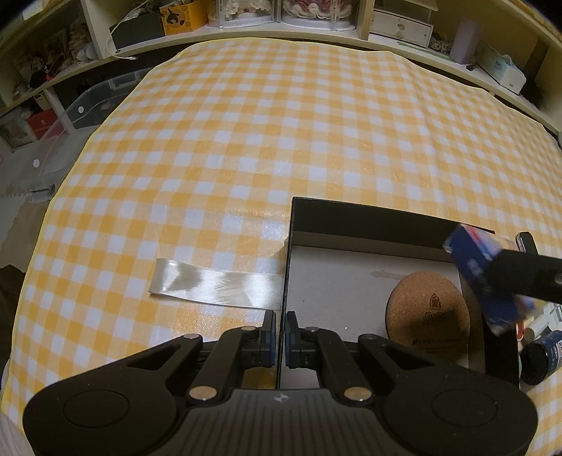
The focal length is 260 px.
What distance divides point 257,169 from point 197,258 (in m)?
0.117

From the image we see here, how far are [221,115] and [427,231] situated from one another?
28.4 cm

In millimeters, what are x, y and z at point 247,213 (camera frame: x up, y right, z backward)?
(42, -31, -252)

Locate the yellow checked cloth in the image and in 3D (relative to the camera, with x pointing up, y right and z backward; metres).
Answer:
[246,140], at (0.138, -0.040, -0.290)

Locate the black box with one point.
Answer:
(355, 215)

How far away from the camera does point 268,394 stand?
2.40 inches

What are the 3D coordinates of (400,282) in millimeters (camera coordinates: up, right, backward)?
(-24, 112, -225)

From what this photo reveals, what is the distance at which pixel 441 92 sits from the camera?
366 millimetres

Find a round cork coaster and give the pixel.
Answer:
(427, 316)

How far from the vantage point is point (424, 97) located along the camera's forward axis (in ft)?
1.149

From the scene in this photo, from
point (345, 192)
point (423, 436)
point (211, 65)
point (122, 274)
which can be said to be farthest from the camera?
point (211, 65)

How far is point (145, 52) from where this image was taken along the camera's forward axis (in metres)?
0.468

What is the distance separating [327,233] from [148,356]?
17.5 centimetres

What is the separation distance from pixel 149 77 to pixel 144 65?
248 millimetres

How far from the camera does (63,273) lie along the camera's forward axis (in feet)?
0.703

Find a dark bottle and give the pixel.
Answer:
[541,358]

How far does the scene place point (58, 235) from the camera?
0.229 meters

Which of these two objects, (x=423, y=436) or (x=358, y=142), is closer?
(x=423, y=436)

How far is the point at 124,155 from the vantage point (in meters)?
0.277

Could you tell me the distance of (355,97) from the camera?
33.6 cm

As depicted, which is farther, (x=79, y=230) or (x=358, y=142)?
(x=358, y=142)
